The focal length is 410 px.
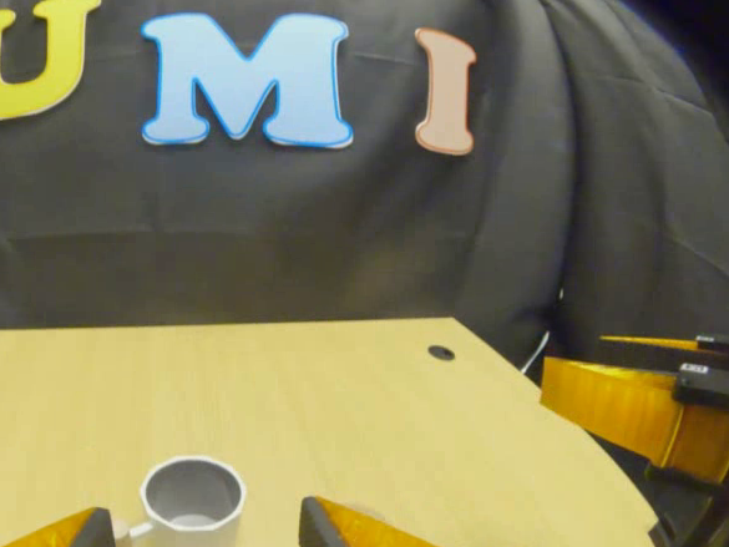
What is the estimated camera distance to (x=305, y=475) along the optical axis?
0.338 meters

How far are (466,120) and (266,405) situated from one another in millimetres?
656

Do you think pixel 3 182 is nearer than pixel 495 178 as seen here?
Yes

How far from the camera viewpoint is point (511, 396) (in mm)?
590

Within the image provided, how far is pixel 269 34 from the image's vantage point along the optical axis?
50.6cm

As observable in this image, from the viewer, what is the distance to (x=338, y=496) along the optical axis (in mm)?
320

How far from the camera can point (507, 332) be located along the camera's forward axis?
943 mm

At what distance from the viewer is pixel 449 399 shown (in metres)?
0.542

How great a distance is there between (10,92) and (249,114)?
0.373 meters

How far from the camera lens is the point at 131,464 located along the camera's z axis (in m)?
0.279

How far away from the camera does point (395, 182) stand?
0.664 meters

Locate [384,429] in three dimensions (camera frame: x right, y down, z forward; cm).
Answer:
(3.6, 20.3, 44.1)

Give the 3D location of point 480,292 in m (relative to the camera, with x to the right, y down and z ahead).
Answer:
(0.260, 0.037, 0.849)

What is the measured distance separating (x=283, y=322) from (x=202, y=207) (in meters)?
0.267

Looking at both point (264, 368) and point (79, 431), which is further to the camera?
point (264, 368)

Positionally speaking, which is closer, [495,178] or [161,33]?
[161,33]

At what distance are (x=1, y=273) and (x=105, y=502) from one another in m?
0.480

